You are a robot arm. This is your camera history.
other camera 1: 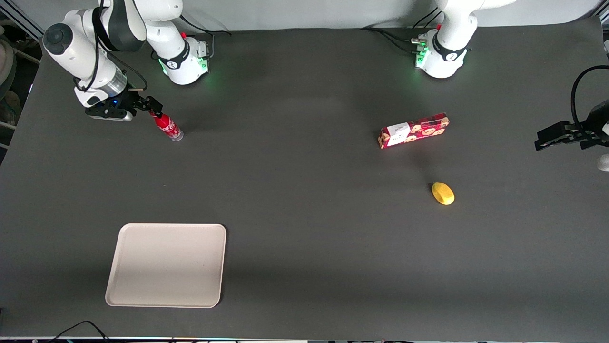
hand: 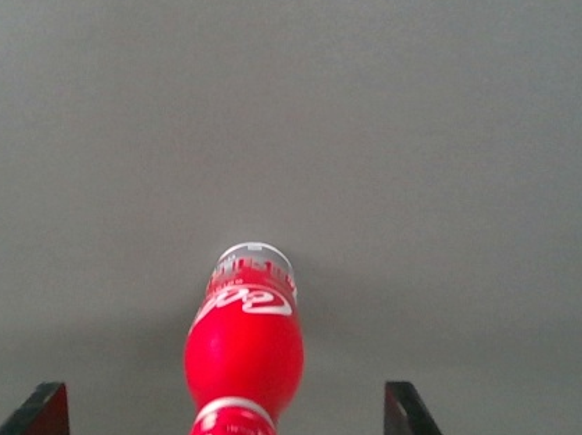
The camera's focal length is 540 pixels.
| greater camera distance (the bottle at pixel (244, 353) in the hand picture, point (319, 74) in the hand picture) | Point (319, 74) in the hand picture. |
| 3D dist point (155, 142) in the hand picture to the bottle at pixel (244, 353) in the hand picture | 6.4 inches. |
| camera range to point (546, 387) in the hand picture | 14.4 inches. |
